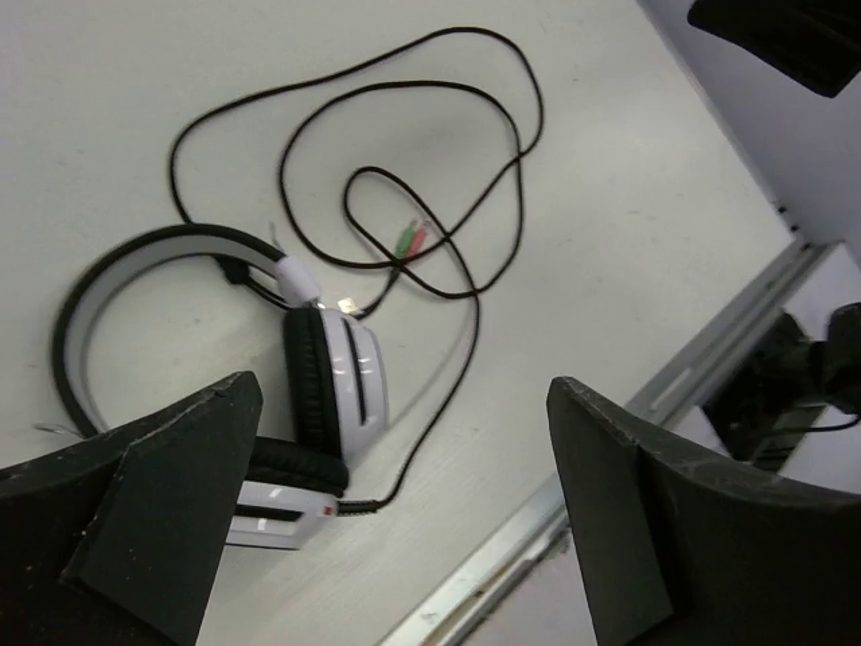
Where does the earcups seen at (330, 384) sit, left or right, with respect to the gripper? left
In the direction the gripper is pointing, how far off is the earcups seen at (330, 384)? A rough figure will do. 7cm
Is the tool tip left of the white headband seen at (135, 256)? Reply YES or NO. NO
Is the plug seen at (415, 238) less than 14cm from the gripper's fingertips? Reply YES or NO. NO
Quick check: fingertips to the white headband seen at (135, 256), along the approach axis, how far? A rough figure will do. 16cm
